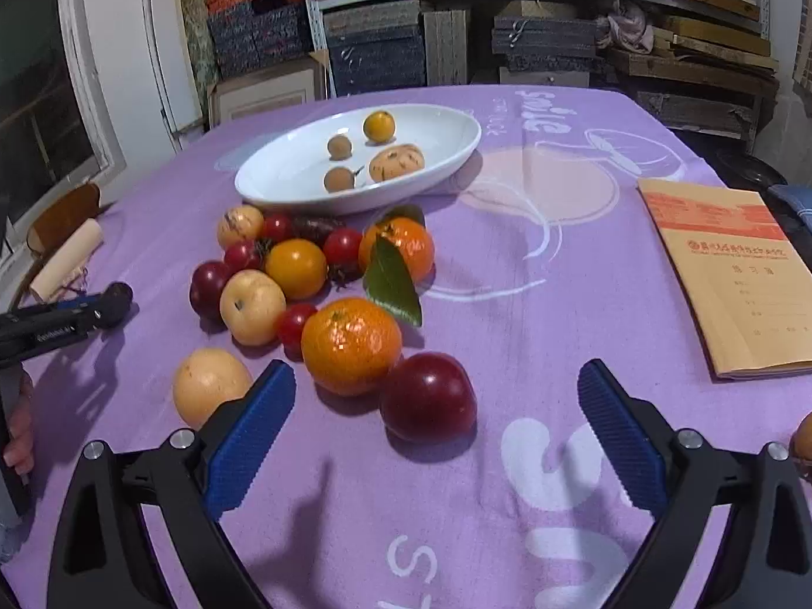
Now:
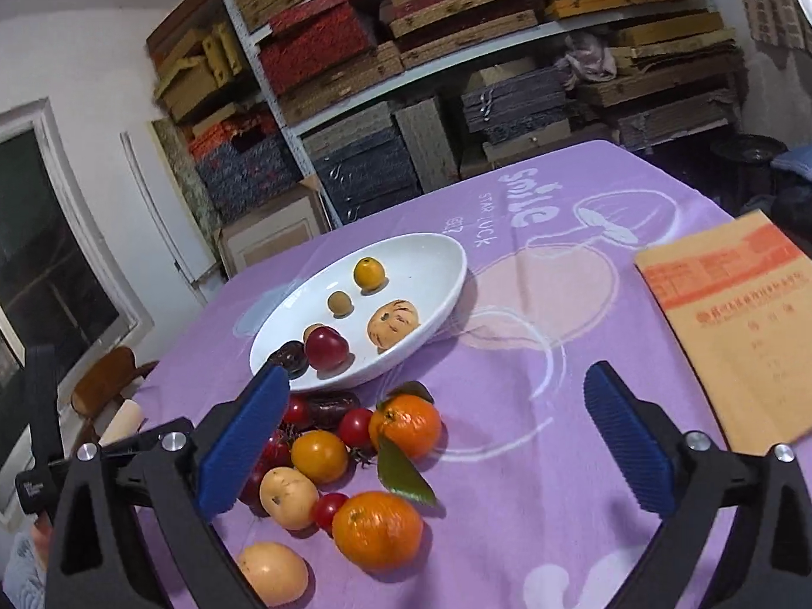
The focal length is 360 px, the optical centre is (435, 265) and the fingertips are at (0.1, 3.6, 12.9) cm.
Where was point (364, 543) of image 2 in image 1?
[340, 348]
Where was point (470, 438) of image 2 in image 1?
[459, 280]
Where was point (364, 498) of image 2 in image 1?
[348, 302]
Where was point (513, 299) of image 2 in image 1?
[517, 179]
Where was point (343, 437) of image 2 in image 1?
[327, 252]
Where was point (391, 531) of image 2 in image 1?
[372, 343]
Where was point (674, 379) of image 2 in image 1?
[661, 281]
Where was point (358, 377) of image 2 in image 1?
[352, 200]
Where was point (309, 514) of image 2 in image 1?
[273, 324]
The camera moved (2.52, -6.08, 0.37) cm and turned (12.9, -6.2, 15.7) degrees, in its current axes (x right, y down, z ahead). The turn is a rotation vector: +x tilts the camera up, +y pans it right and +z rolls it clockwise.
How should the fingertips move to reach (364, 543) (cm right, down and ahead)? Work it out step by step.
Match in image 1: (340, 348)
Lens distortion: too large to triangulate
Estimated depth ≈ 13.5 cm
Right of the camera ≈ -3.5 cm
Down from the camera ≈ 13.6 cm
Offset = (right, down, depth) − fingertips = (-3.5, 13.6, 13.5) − (0.1, 3.6, 12.9) = (-3.6, 10.0, 0.6) cm
Between the fingers? no
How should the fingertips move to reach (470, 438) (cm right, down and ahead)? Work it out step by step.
Match in image 1: (459, 280)
Lens distortion: too large to triangulate
Estimated depth ≈ 21.3 cm
Right of the camera ≈ 2.2 cm
Down from the camera ≈ 11.2 cm
Offset = (right, down, depth) − fingertips = (2.2, 11.2, 21.3) − (0.1, 3.6, 12.9) = (2.1, 7.6, 8.4) cm
Between the fingers? no
